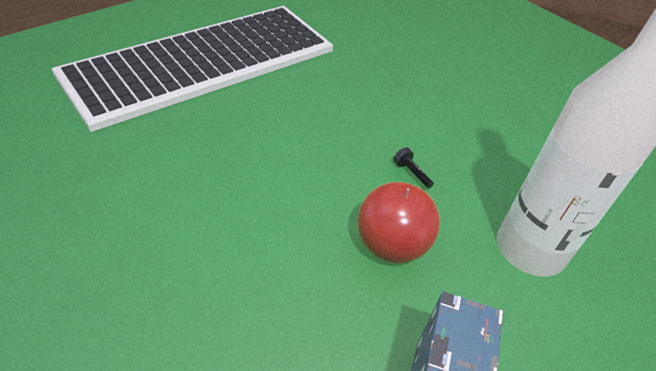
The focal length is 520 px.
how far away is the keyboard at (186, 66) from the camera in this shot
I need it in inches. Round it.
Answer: 27 in
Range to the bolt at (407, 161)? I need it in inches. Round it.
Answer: 24 in
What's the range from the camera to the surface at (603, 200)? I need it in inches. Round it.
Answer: 18 in
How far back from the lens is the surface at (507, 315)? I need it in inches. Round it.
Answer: 19 in
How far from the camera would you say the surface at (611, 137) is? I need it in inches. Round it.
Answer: 16 in
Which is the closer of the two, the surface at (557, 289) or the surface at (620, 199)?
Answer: the surface at (557, 289)
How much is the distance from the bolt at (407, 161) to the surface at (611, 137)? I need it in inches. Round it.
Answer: 10 in
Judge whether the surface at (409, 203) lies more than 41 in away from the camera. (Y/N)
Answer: N
